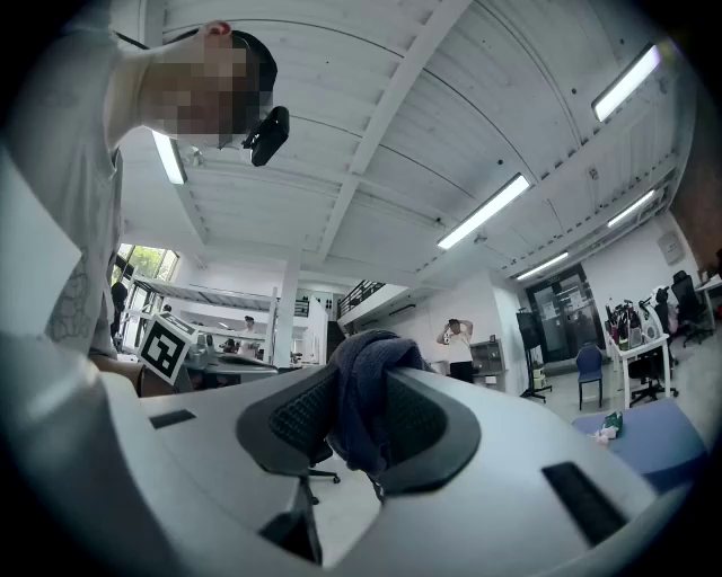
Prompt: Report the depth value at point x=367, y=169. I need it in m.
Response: 1.48 m

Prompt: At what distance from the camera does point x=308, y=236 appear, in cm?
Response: 241 cm

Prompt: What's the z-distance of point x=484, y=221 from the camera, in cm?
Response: 153 cm

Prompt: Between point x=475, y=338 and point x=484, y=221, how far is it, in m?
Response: 2.70 m

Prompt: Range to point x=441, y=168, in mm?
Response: 1432 mm

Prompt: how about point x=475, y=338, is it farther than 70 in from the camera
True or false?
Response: True

